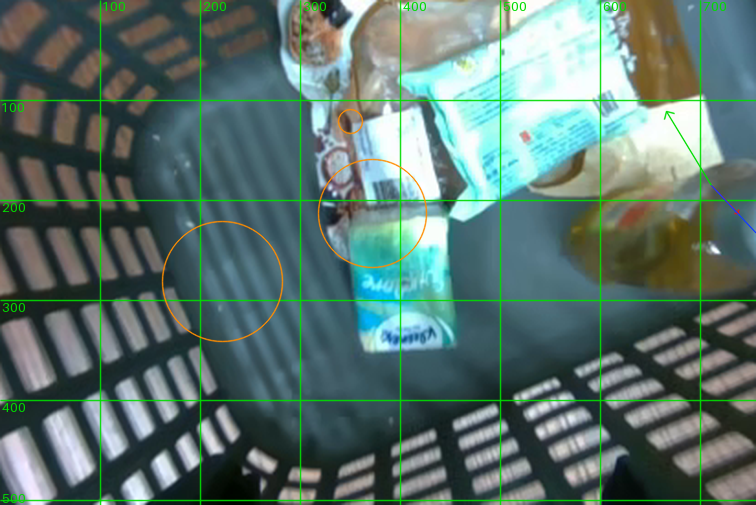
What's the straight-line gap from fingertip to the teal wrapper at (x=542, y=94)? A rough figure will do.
approximately 10 inches
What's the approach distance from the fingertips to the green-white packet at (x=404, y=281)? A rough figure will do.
approximately 8 inches
